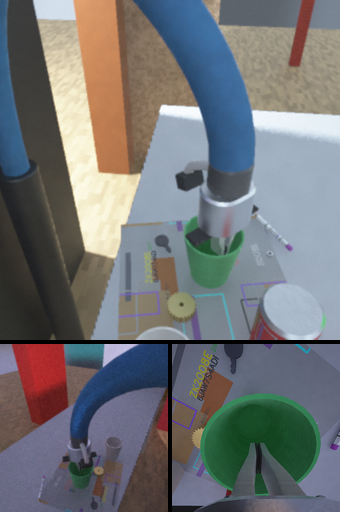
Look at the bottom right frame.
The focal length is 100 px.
the cup at (258,426) or the key at (233,354) nearer to camera
[A] the cup
[B] the key
B

Which is more close to camera, the point at (227,431) or the point at (274,387)?
[A] the point at (274,387)
[B] the point at (227,431)
B

Straight-line distance, the point at (282,376) to the key at (233,354)?
[A] 0.6 inches
[B] 2.8 inches
[C] 1.0 inches
[D] 1.6 inches
B

Quick one: the point at (339,461) or the point at (198,362), which is farther out from the camera?
[A] the point at (339,461)
[B] the point at (198,362)
A

How far apart, point to point, are the point at (227,431) and the cup at (258,426)?
[A] 4.9 inches
[B] 2.3 inches
B

What's the distance from my viewpoint to the point at (220,346)?
[A] 2.2 inches
[B] 4.7 inches
[C] 1.1 inches
B

Less than 3 inches from the camera: is that where the point at (279,421) is?
[A] Yes
[B] No
B

How far is the point at (282,376) from where the picture was taken?
[A] 18.8 inches
[B] 5.5 inches
[C] 10.2 inches
[D] 34.7 inches
B

